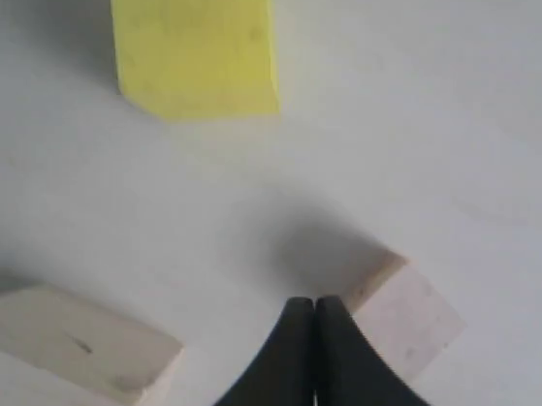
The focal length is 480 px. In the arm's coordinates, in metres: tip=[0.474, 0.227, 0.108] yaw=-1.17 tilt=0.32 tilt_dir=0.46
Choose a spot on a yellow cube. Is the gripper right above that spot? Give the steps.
Yellow cube: at (195, 45)
Spot straight below the gripper: (312, 256)
Error right in the image ≈ -0.048 m
Error up in the image ≈ 0.090 m
Image right, in the arm's axes = (cos(yaw), sin(yaw)) = (cos(-1.17), sin(-1.17)) = (0.390, -0.921)
Image up, in the arm's axes = (-sin(yaw), cos(yaw)) = (0.921, 0.390)
Move = error right × image right + error up × image up = -0.048 × (0.390, -0.921) + 0.090 × (0.921, 0.390) = (0.064, 0.079) m
New position = tip + move = (0.474, 0.227) + (0.064, 0.079) = (0.538, 0.306) m
Length of the move = √(0.064² + 0.079²) = 0.102 m
Lined up (within 0.02 m)? 0.102 ≥ 0.02, so no
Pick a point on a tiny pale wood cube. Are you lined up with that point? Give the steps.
Tiny pale wood cube: at (87, 373)
Spot straight below the gripper: (312, 256)
Error right in the image ≈ -0.087 m
Error up in the image ≈ -0.038 m
Image right, in the arm's axes = (cos(yaw), sin(yaw)) = (cos(-1.17), sin(-1.17)) = (0.390, -0.921)
Image up, in the arm's axes = (-sin(yaw), cos(yaw)) = (0.921, 0.390)
Move = error right × image right + error up × image up = -0.087 × (0.390, -0.921) + (-0.038) × (0.921, 0.390) = (-0.069, 0.065) m
New position = tip + move = (0.474, 0.227) + (-0.069, 0.065) = (0.405, 0.292) m
Length of the move = √((-0.069)² + 0.065²) = 0.095 m
Lined up (within 0.02 m)? 0.095 ≥ 0.02, so no
